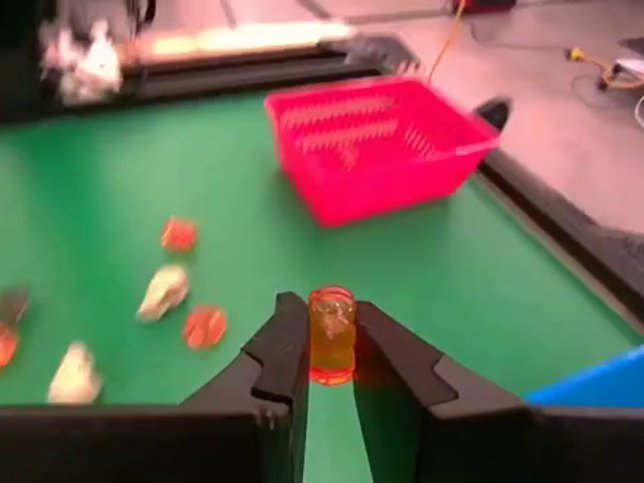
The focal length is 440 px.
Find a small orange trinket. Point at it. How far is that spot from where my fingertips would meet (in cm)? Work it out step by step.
Where the fingertips would meet: pixel (331, 317), depth ≈ 10.9 cm
Small orange trinket: pixel (332, 337), depth ≈ 9.3 cm
Ahead = object depth − fingertip depth = 9.3 − 10.9 = -1.6 cm
Right of the fingertips ≈ -0.1 cm
Down from the fingertips ≈ 0.2 cm
Straight-line distance = √(ahead² + right² + down²) = √((-1.6)² + (-0.1)² + 0.2²) = 1.6 cm
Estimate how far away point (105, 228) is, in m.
0.31
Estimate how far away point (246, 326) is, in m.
0.27
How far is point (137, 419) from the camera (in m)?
0.03
